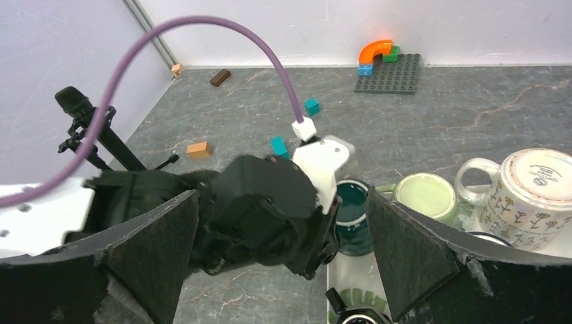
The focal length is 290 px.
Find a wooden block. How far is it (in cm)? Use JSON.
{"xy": [199, 150], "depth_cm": 66.6}
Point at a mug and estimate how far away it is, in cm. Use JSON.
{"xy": [523, 208], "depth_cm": 33.0}
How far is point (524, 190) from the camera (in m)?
0.324
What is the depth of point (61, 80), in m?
0.708
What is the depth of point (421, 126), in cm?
56.5
